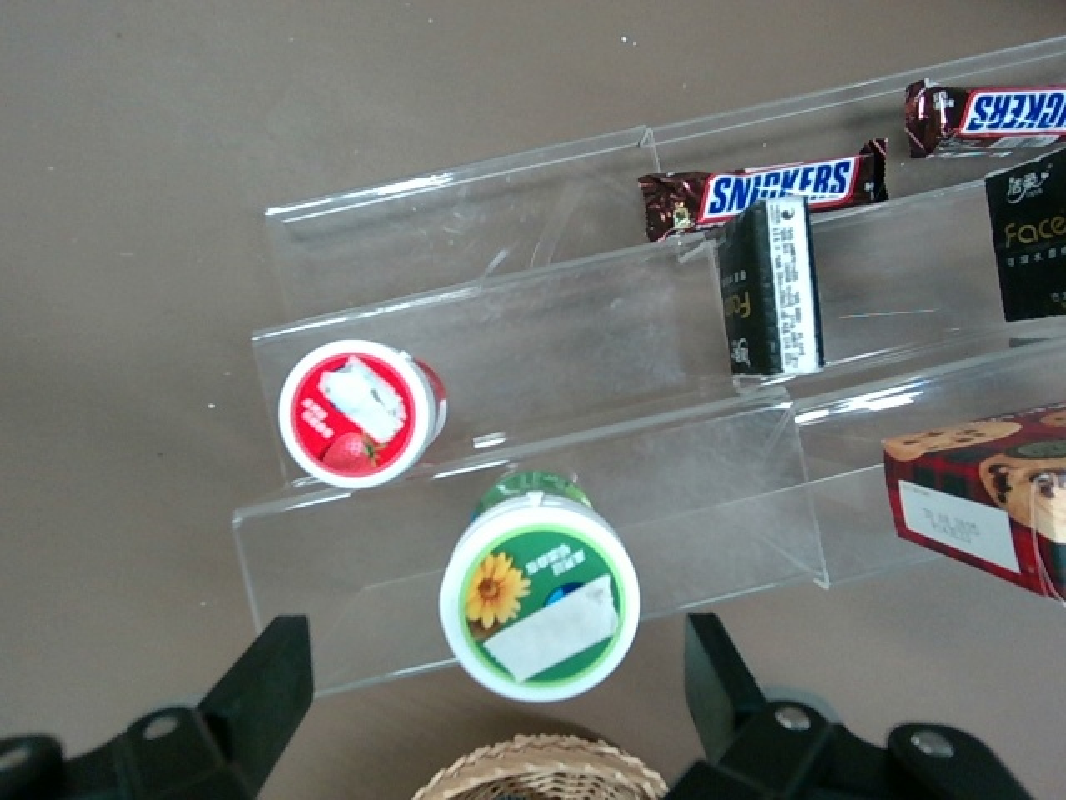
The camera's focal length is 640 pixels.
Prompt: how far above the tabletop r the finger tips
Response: 25.4 centimeters.

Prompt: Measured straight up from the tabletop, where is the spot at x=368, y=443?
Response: 17.4 centimeters.

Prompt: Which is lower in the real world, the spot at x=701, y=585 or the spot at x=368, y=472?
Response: The spot at x=701, y=585.

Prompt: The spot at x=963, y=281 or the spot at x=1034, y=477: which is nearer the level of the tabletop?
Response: The spot at x=963, y=281.

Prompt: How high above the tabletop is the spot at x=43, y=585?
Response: 0.0 centimeters.

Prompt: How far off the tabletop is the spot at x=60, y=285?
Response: 0.0 centimeters.

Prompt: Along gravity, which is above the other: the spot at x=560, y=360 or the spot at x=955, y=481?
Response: The spot at x=955, y=481.

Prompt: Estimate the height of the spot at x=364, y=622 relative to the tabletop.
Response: 14.9 centimeters.

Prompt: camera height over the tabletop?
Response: 40.8 centimeters.

